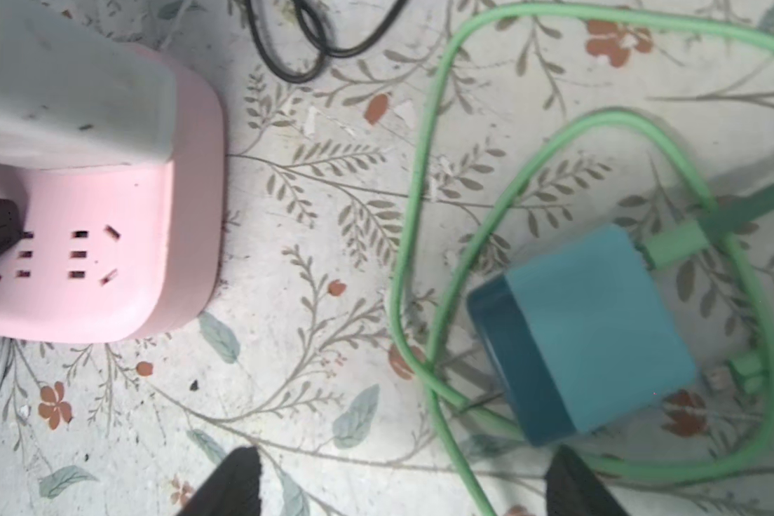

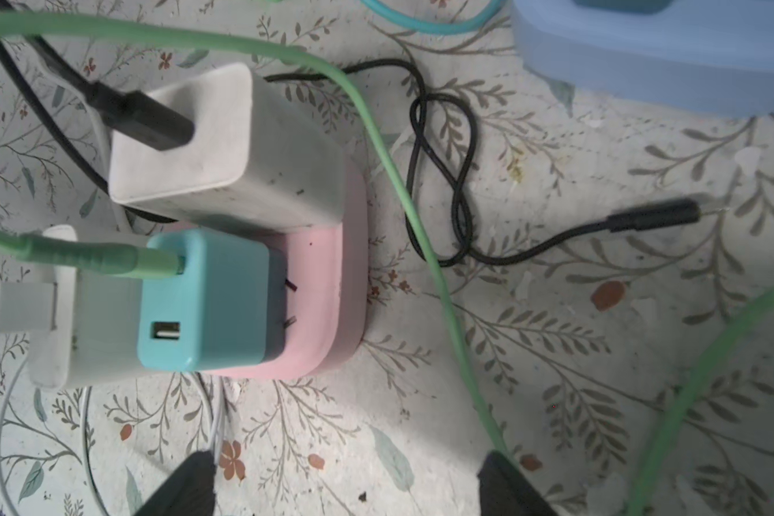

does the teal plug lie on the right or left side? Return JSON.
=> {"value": "left"}
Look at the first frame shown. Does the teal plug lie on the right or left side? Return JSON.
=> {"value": "right"}
